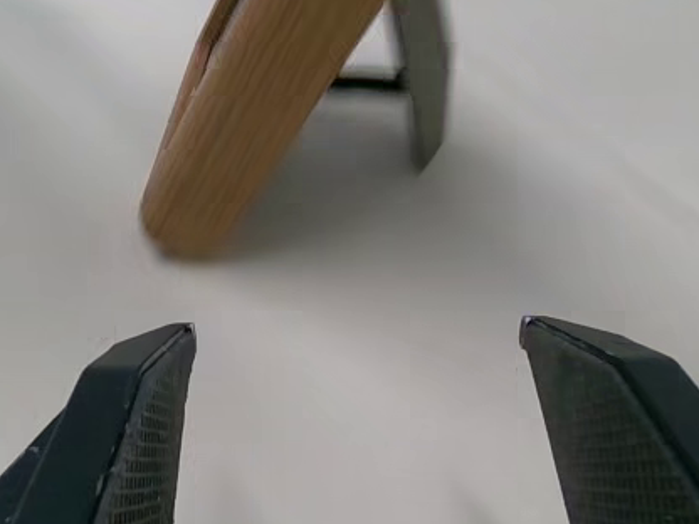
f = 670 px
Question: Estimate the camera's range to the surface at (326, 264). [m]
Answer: 0.201 metres

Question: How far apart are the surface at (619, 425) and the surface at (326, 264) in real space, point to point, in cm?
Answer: 13.1 centimetres

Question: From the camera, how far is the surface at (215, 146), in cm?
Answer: 17.2 centimetres

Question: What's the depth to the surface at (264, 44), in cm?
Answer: 15.8 centimetres

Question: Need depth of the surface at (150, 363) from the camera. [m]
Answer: 0.078 metres

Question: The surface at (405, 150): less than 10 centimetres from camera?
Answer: No

